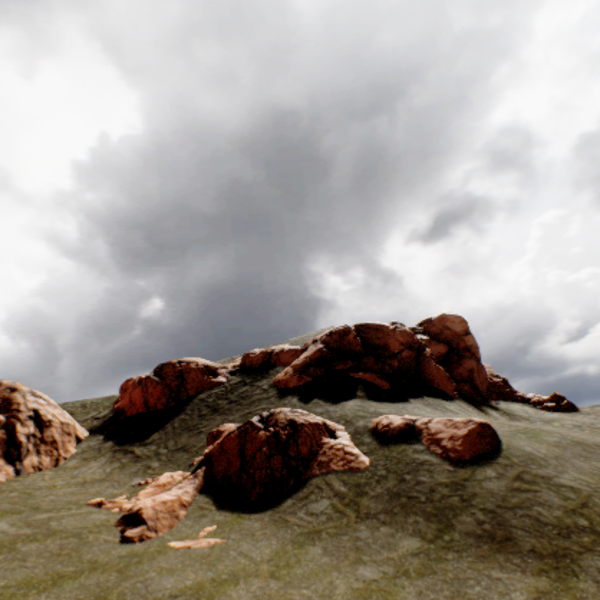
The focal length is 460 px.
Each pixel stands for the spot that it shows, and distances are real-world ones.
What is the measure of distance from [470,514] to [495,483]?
195 cm

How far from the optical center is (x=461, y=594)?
10852 mm

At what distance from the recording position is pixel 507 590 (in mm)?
10912

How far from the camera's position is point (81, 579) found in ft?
37.7

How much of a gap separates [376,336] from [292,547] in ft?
59.1

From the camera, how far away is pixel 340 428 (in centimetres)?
2061

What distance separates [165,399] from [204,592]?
781 inches

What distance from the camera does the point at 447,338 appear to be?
3871cm

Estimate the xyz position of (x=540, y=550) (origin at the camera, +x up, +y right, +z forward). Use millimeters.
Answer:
(-6908, 6510, 12201)

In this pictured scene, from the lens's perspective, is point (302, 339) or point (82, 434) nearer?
point (82, 434)

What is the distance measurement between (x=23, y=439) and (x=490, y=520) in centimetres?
2187

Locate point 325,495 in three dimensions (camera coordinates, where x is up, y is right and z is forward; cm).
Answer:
(-734, 90, 1633)

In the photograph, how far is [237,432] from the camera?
2033 centimetres

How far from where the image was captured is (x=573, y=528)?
1307cm

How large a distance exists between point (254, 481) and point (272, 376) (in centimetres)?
1157

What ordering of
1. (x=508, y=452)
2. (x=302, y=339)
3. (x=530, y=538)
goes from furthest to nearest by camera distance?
(x=302, y=339) → (x=508, y=452) → (x=530, y=538)

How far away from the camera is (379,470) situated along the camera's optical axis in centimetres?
1723

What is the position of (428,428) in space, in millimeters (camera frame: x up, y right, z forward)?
(-5532, 5323, 18979)

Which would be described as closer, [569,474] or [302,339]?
[569,474]

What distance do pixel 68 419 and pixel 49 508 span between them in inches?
410

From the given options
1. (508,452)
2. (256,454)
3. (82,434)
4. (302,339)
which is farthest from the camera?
(302,339)

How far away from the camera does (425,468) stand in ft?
55.0

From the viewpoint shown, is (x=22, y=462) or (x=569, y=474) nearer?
(x=569, y=474)
